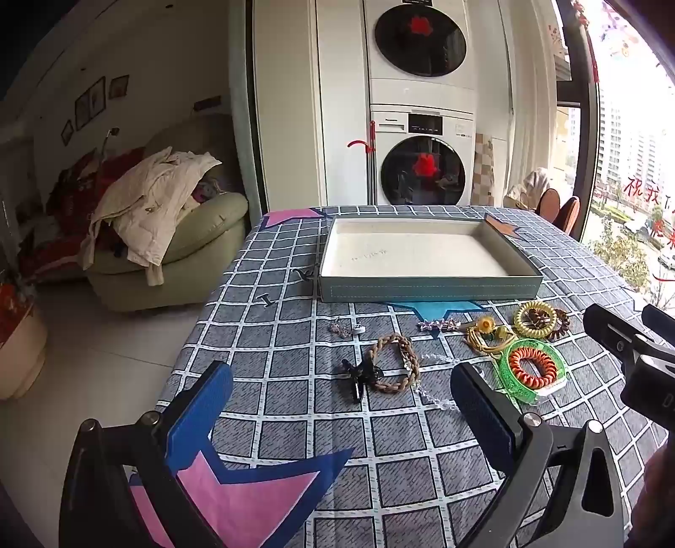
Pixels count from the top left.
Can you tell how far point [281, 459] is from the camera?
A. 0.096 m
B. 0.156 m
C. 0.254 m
B
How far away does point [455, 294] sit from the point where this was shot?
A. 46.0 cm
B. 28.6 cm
B
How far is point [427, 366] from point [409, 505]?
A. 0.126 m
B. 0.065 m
A
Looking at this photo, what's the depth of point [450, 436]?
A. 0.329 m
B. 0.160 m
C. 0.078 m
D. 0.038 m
B
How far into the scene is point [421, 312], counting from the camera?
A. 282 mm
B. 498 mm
A
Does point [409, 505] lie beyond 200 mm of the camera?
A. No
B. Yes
A
